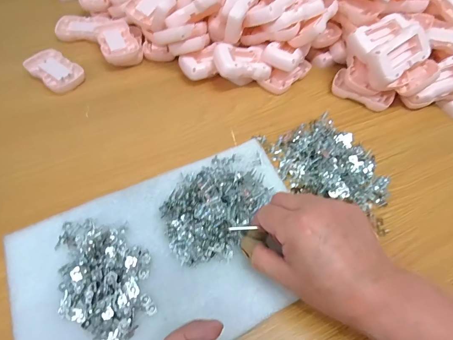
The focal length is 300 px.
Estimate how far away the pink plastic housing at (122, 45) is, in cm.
47.7
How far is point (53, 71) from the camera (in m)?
0.441
